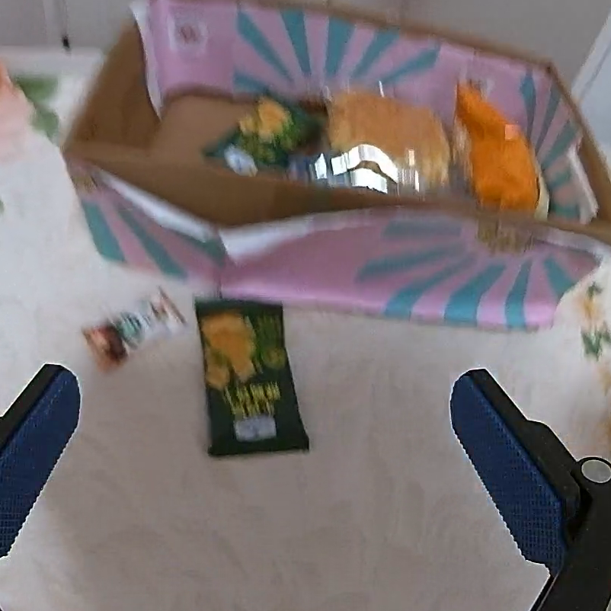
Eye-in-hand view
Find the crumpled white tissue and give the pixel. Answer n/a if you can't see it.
n/a

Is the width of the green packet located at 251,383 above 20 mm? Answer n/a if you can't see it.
yes

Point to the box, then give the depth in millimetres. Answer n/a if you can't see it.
145,170, 210 mm

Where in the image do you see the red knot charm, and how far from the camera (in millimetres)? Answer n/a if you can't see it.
n/a

